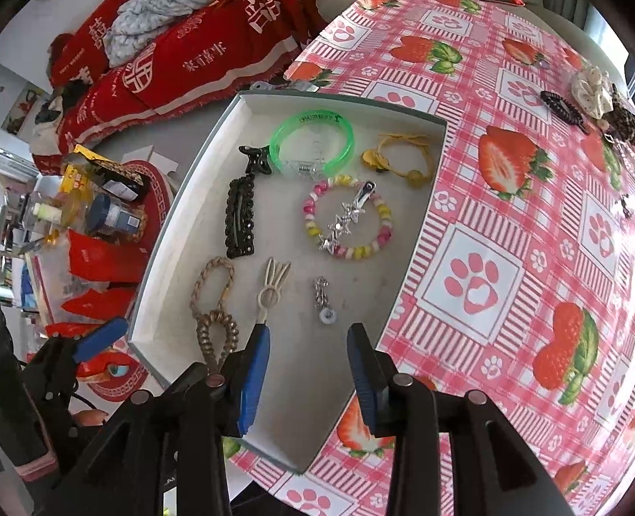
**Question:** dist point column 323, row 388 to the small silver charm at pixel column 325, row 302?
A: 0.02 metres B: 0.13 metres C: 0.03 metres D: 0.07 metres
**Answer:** D: 0.07 metres

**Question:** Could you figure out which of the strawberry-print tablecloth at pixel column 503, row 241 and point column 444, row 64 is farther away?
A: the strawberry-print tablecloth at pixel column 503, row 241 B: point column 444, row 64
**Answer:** B: point column 444, row 64

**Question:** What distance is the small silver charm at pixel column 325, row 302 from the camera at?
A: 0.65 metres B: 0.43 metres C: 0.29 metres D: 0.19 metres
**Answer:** D: 0.19 metres

